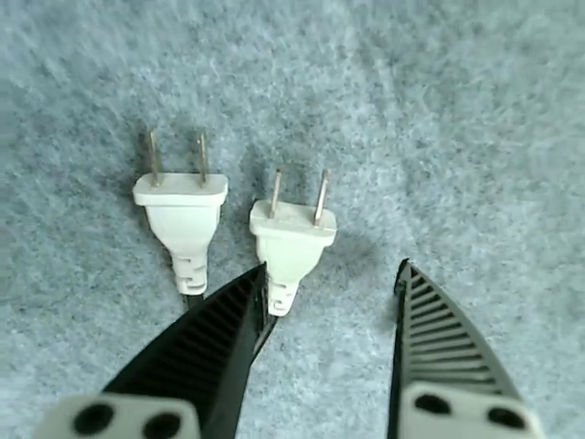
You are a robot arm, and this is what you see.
- Looking at this photo, what's the depth of the spot at (547,212)?
- 12.3 centimetres
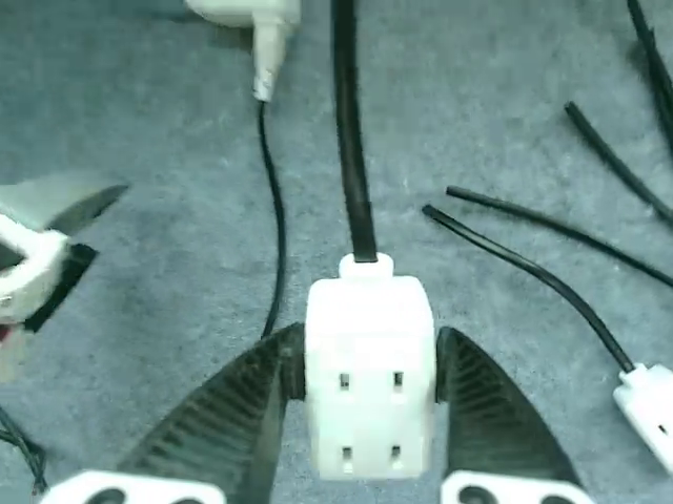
- Looking at this photo, what's the depth of the spot at (415,28)?
- 23.4 centimetres
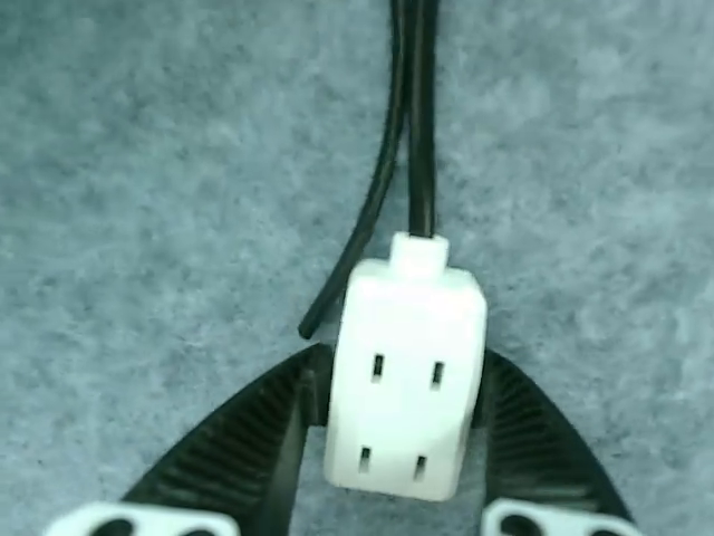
- Looking at this photo, what's the depth of the spot at (135,324)?
- 14.5 centimetres
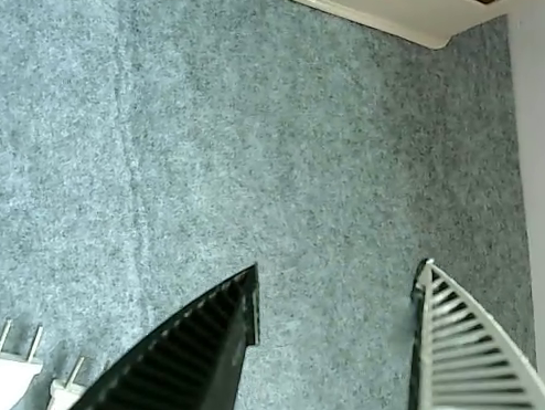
- Looking at this photo, what's the depth of the spot at (448,60)?
- 35.4 centimetres
